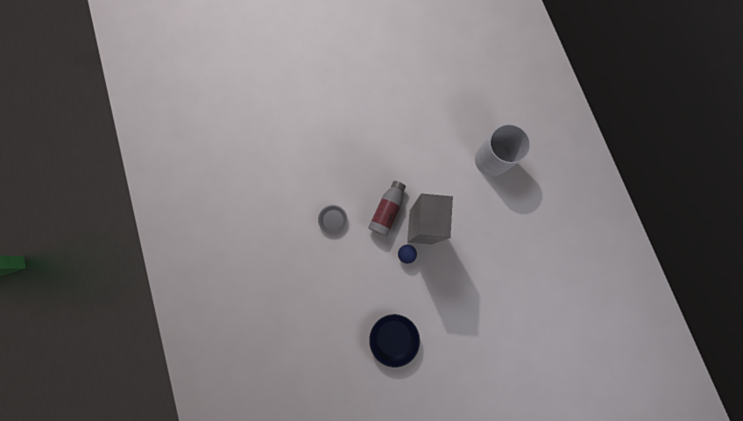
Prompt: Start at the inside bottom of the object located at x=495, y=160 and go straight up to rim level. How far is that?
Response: 100 mm

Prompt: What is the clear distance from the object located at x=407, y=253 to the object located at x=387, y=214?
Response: 35 mm

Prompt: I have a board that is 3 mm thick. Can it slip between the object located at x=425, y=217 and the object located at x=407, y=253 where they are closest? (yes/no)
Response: yes

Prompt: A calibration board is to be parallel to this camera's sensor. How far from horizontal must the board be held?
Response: 9°

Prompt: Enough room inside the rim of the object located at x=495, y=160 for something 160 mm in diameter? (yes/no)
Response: no

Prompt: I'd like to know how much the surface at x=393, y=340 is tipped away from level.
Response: 0°

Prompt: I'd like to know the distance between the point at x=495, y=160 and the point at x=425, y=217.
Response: 216 mm

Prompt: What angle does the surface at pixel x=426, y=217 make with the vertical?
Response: 90°

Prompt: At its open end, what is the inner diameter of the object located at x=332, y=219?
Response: 57 mm

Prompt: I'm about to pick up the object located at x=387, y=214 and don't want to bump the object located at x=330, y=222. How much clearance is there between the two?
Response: 47 mm

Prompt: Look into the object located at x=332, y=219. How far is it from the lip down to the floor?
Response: 10 mm

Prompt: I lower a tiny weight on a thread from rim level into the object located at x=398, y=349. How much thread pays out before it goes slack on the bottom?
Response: 21 mm

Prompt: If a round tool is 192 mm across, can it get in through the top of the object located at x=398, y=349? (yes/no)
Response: no

